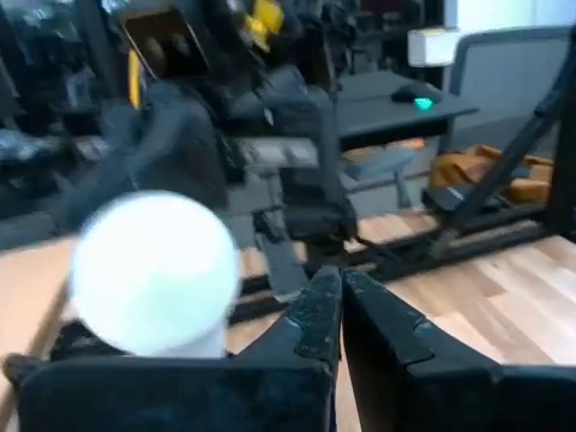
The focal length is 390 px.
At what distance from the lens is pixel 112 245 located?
0.403 ft

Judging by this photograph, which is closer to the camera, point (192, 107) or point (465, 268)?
point (192, 107)

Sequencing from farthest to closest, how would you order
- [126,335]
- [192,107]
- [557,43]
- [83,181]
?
[557,43]
[192,107]
[83,181]
[126,335]

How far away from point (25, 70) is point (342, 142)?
9.683 feet

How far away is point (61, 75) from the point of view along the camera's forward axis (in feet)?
9.496

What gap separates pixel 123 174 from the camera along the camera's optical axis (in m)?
0.174

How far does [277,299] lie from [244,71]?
1.107ft

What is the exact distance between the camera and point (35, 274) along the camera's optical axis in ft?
2.332

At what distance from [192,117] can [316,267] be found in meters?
0.358

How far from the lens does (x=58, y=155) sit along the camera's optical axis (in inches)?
59.40

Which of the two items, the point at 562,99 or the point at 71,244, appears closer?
the point at 562,99

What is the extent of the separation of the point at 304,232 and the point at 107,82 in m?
0.546

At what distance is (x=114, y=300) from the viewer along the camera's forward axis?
12.0cm

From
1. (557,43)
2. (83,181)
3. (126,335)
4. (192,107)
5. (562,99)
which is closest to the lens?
(126,335)

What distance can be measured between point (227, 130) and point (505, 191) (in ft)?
3.235

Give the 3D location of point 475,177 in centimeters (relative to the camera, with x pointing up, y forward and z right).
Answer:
(11.6, 114.2, 55.8)

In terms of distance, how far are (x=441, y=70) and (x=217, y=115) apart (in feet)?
10.038

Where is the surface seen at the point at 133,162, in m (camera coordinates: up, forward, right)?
(0.024, 0.178, -0.070)

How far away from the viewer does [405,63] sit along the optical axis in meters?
3.130

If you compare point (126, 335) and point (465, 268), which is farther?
point (465, 268)

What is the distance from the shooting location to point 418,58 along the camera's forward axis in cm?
282.1

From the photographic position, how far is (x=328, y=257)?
1.669ft

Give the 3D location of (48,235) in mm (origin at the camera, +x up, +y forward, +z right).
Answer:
(-128, 2495, -1534)
